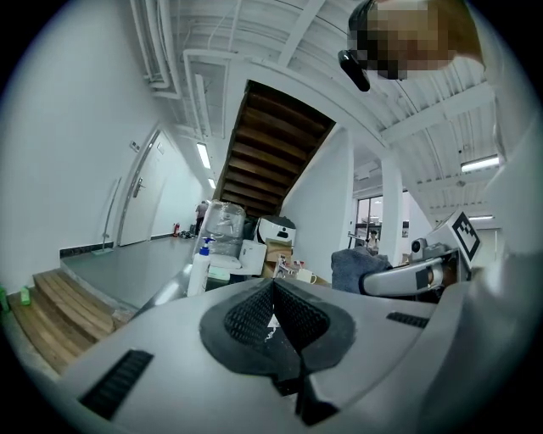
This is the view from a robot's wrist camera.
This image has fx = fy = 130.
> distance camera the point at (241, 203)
Approx. 103.7 inches
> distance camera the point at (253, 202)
Approx. 106.6 inches
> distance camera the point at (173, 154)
Approx. 86.3 inches
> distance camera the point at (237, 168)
Approx. 81.7 inches
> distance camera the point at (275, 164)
Approx. 78.1 inches
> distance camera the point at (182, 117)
Approx. 69.2 inches
